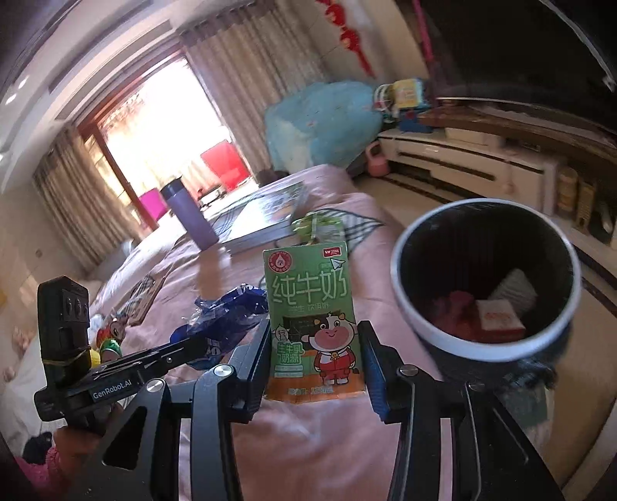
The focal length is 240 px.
check: width of the green milk carton < 0.075 meters? Yes or no?
yes
what is distance of the bin to the camera
[metres] Round it. Reply in plain English.
Its depth is about 0.18 meters.
